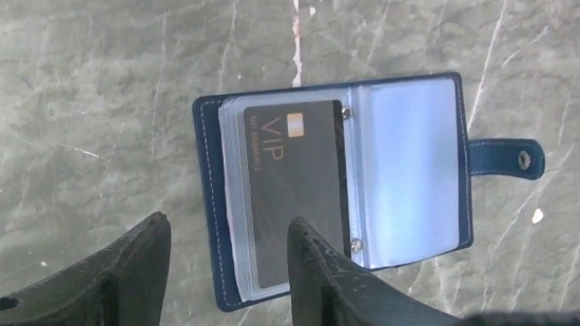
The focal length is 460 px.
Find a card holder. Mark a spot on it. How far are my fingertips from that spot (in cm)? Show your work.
Where the fingertips would meet: at (227, 224), depth: about 14.9 cm
Card holder: at (410, 161), depth: about 24.3 cm
Forward = object depth - fingertip depth = 24.3 - 14.9 = 9.4 cm
Right of the fingertips: about 9.4 cm
Down from the fingertips: about -2.2 cm
Straight-line distance = sqrt(forward^2 + right^2 + down^2) = sqrt(9.4^2 + 9.4^2 + (-2.2)^2) = 13.5 cm
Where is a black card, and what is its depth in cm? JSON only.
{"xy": [295, 131], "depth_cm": 21.7}
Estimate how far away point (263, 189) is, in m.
0.213
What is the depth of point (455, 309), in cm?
27.8
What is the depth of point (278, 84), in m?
0.227
